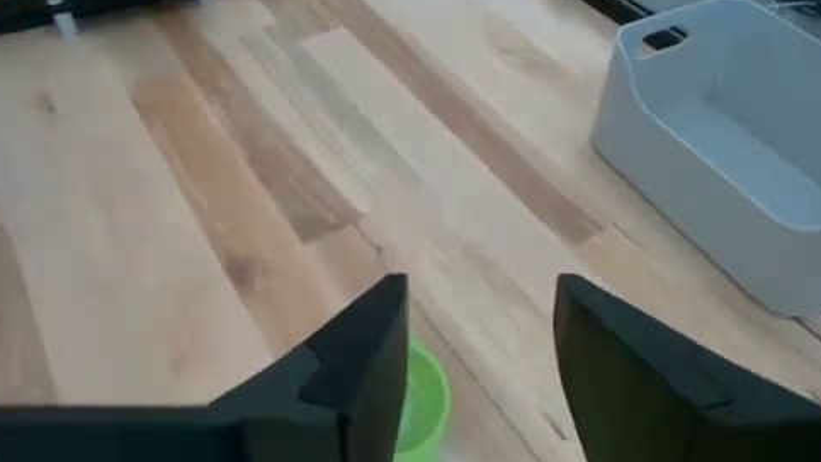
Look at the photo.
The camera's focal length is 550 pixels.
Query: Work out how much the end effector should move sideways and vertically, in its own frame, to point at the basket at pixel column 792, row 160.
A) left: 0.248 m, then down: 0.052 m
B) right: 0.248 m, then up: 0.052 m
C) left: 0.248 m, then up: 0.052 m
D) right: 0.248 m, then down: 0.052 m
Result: D) right: 0.248 m, then down: 0.052 m
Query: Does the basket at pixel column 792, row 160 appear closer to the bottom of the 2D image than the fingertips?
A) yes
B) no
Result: B) no
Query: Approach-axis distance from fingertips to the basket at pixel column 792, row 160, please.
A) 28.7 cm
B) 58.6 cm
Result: A) 28.7 cm
